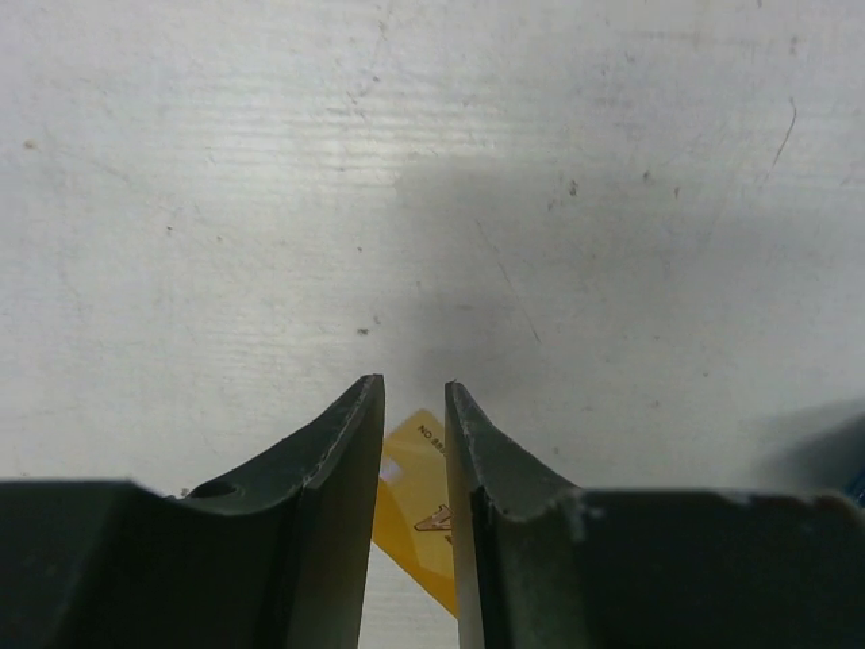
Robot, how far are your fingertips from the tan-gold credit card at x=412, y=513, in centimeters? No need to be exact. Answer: It measures 8cm.
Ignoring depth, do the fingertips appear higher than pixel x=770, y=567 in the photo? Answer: Yes.
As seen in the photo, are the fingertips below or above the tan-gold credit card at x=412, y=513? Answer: The fingertips appear above the tan-gold credit card at x=412, y=513 in the photo.
